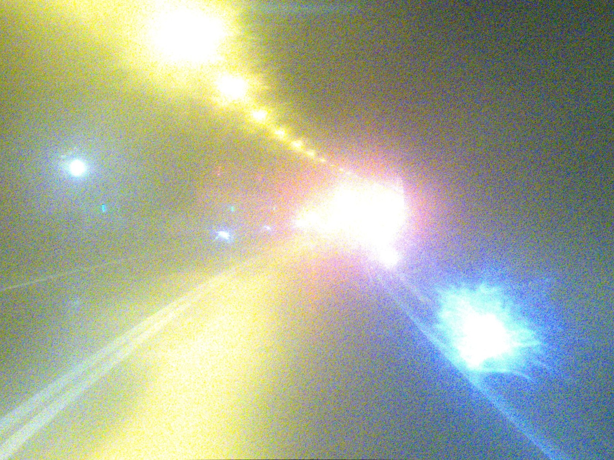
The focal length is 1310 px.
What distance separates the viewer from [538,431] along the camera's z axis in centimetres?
907

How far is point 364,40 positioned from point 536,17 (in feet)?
35.1

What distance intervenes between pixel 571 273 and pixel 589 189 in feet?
4.10

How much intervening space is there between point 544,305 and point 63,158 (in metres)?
29.4

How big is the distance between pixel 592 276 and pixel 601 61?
2427mm

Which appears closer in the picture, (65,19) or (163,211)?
(65,19)

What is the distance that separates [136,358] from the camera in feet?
43.7

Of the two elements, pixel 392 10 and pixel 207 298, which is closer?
pixel 207 298

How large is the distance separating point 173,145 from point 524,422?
189 ft

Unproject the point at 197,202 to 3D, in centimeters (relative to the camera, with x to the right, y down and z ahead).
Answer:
(-552, -138, 6631)

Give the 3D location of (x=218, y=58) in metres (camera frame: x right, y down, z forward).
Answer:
(-2.09, -4.03, 30.98)

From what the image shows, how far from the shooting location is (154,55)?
101ft

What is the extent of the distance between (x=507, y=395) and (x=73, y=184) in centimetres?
3549

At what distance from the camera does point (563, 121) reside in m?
17.5

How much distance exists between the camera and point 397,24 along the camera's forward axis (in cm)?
2587

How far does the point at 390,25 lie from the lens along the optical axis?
85.2 feet

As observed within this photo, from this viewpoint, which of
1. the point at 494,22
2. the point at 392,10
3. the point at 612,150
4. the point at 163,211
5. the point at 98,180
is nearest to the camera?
the point at 612,150

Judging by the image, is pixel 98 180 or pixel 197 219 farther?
pixel 197 219

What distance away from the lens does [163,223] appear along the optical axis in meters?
62.7

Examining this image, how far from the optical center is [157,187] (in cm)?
6647

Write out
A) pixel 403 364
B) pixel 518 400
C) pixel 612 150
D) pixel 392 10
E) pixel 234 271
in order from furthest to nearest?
pixel 234 271 → pixel 392 10 → pixel 612 150 → pixel 403 364 → pixel 518 400

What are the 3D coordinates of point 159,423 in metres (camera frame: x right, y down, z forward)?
(-1.04, 1.36, 9.25)

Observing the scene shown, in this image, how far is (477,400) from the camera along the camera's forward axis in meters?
10.7
